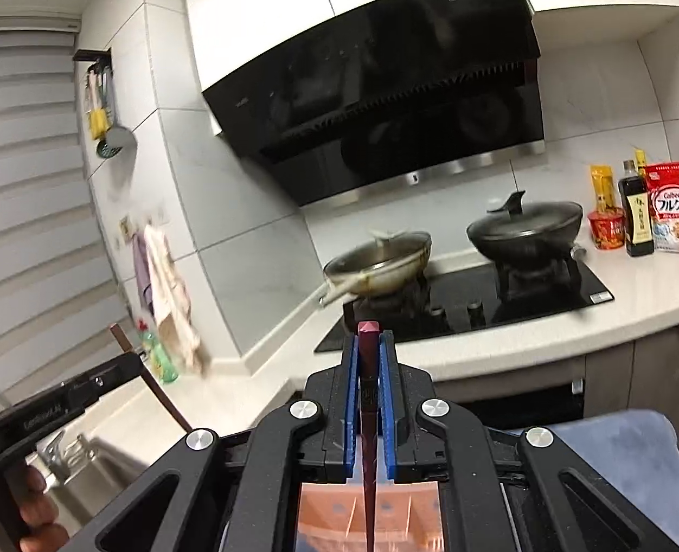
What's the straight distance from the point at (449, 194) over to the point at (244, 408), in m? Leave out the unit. 0.906
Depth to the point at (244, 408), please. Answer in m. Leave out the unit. 0.708
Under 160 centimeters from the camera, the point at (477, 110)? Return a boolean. True
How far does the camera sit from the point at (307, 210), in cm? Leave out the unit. 123.1
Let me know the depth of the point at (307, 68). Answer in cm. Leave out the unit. 72.9
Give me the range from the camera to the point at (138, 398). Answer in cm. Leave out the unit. 90.2
